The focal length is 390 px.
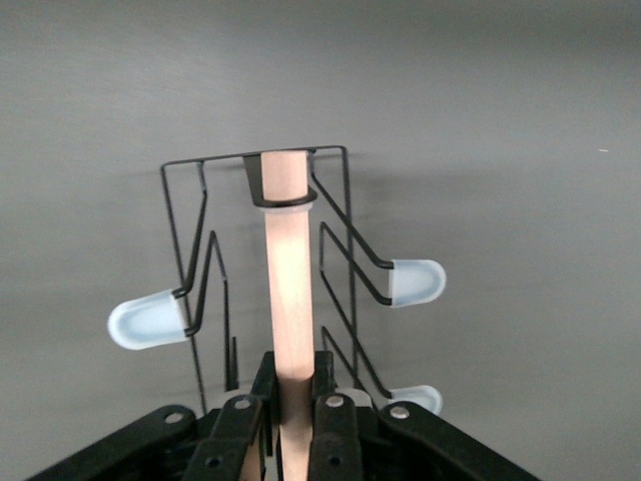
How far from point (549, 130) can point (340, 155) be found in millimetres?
215

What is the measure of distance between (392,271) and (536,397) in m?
0.440

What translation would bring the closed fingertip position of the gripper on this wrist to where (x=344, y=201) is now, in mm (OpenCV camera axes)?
(30, -104, 215)

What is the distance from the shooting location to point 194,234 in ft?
1.208

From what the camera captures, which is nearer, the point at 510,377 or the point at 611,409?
the point at 510,377

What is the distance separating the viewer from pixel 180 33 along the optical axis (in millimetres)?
319

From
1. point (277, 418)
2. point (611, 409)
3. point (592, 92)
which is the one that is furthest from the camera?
point (611, 409)

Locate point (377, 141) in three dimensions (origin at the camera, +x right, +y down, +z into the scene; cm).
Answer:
(5.1, -9.7, 36.7)

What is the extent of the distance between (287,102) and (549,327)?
1.281 feet

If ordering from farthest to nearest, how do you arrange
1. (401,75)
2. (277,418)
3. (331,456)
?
(401,75), (277,418), (331,456)

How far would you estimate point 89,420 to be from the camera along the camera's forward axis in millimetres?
411

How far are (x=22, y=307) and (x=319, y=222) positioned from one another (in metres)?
0.295

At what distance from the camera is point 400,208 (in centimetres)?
38.9

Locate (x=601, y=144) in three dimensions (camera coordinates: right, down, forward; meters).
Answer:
(0.288, -0.104, 0.399)

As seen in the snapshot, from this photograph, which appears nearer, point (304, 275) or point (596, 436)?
point (304, 275)

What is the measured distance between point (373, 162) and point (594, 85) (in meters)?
0.233

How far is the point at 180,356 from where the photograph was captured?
0.404 m

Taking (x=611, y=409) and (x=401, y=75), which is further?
(x=611, y=409)

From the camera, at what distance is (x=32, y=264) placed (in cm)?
35.6

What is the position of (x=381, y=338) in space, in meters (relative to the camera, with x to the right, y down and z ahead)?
(0.064, 0.103, 0.430)

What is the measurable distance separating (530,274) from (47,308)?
0.502m

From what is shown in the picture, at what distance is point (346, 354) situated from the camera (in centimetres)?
42.9

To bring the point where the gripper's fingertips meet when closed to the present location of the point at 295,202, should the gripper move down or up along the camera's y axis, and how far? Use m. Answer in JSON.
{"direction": "up", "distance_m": 0.075}

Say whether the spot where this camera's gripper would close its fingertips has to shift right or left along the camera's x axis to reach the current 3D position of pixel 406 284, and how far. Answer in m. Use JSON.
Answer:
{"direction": "right", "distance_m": 0.045}

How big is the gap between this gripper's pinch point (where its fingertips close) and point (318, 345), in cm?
26.3

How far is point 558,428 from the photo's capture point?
507 mm

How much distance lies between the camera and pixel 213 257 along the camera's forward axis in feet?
1.239
